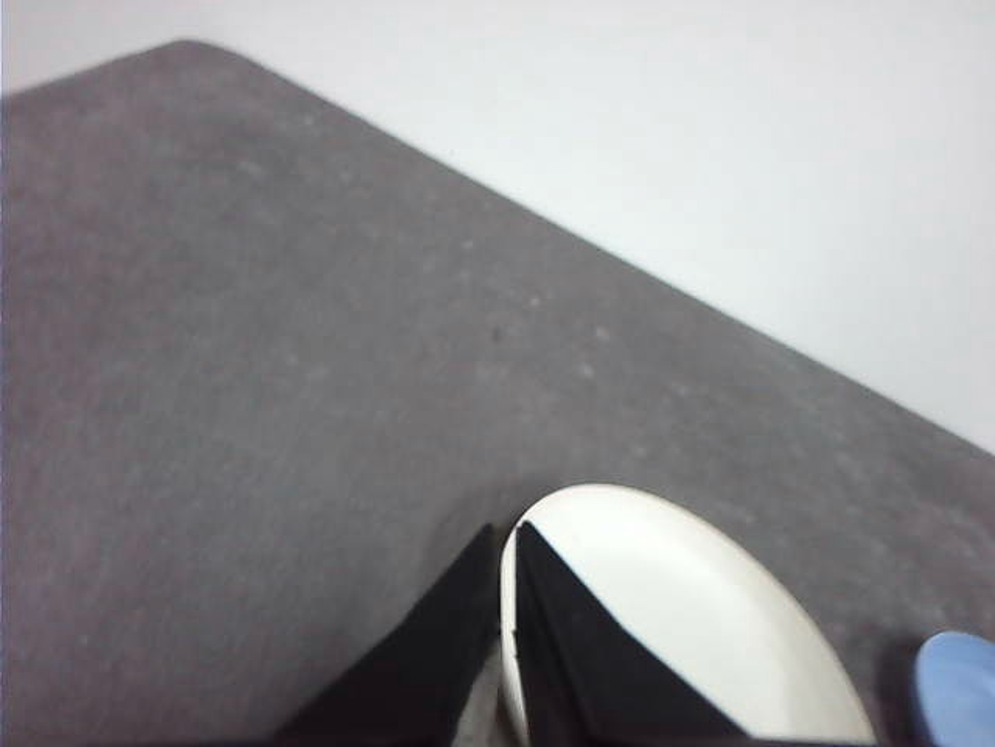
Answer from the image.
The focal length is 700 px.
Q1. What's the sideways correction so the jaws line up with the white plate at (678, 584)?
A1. 9.0 cm to the right

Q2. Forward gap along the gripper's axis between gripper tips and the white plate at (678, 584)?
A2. 21.3 cm

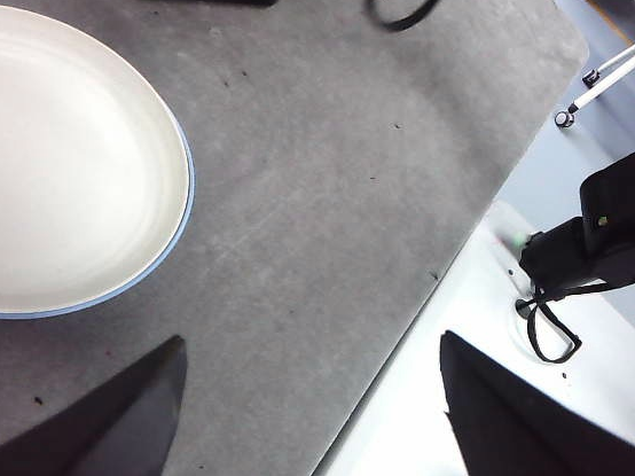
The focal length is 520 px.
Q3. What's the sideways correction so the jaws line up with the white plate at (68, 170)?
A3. 16.1 cm to the left

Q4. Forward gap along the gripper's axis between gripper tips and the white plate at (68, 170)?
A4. 22.5 cm

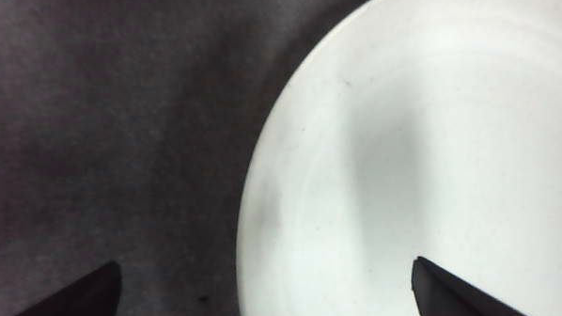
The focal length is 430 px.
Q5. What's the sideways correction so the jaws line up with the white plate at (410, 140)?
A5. 5.6 cm to the right

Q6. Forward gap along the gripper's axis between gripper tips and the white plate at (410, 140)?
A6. 6.0 cm

